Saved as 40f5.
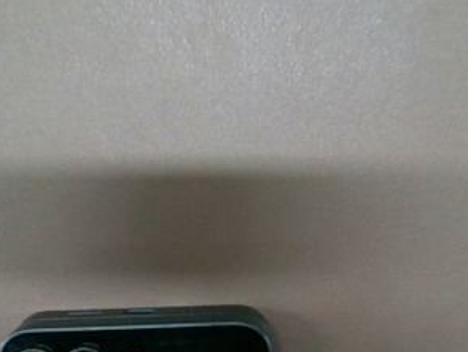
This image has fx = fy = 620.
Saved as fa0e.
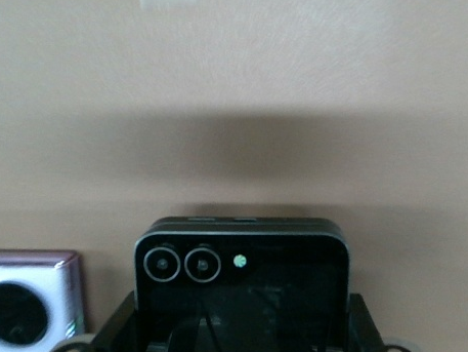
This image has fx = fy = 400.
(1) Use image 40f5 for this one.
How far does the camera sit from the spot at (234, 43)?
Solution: The image puts the spot at (234, 43) at a depth of 16.1 cm.
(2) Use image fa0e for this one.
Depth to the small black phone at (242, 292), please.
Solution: The estimated depth of the small black phone at (242, 292) from the camera is 13.8 cm.
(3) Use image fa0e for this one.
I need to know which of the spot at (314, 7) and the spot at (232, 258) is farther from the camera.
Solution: Of the spot at (314, 7) and the spot at (232, 258), the one with the larger depth is the spot at (314, 7).
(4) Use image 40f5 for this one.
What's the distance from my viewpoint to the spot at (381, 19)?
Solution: The distance from the camera to the spot at (381, 19) is 16.2 cm.
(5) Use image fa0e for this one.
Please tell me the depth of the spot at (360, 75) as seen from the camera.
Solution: In camera coordinates, the spot at (360, 75) has a depth of 16.1 cm.
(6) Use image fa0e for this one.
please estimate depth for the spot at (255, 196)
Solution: From the lens, the spot at (255, 196) is about 17.7 cm away.
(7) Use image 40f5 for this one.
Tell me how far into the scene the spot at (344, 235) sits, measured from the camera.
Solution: The depth of the spot at (344, 235) is 16.6 cm.
